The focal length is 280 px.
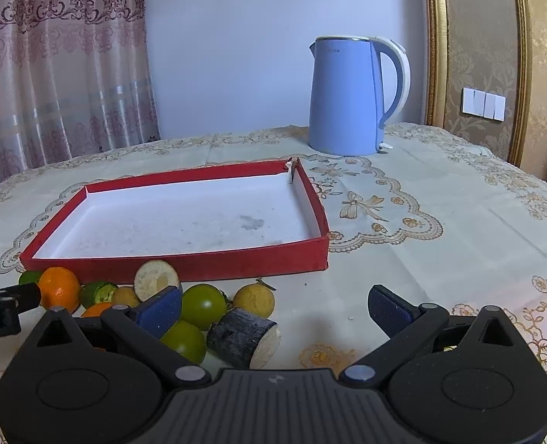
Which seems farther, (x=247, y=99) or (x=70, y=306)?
(x=247, y=99)

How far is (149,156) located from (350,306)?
529 mm

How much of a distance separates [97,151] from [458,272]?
1308 millimetres

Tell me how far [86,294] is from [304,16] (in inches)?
45.00

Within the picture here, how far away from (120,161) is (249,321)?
1.805 ft

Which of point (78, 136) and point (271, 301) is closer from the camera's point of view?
point (271, 301)

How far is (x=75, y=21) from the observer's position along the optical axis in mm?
723

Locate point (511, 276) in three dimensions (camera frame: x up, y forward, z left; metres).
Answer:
(-0.056, 0.214, -0.240)

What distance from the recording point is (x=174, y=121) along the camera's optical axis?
1304mm

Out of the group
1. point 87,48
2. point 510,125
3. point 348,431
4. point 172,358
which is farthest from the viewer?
point 87,48

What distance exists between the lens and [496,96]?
2.303 feet

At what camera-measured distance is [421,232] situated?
0.966 feet

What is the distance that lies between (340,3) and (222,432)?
119.6 centimetres

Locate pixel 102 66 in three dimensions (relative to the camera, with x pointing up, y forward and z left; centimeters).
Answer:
(69.7, 99.1, 76.7)

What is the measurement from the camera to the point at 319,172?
0.45m

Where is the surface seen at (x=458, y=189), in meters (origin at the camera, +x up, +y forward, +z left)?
(0.051, 0.386, -0.291)

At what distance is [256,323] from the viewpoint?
0.531ft

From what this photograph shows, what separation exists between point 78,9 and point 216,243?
47.80 inches

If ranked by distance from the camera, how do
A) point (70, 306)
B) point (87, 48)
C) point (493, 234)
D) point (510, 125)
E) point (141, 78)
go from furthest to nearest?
point (141, 78) → point (87, 48) → point (510, 125) → point (493, 234) → point (70, 306)

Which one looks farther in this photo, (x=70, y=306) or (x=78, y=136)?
(x=78, y=136)

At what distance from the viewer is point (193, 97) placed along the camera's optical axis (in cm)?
121.7

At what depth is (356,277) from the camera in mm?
240

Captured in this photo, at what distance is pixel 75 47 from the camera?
77.4 cm
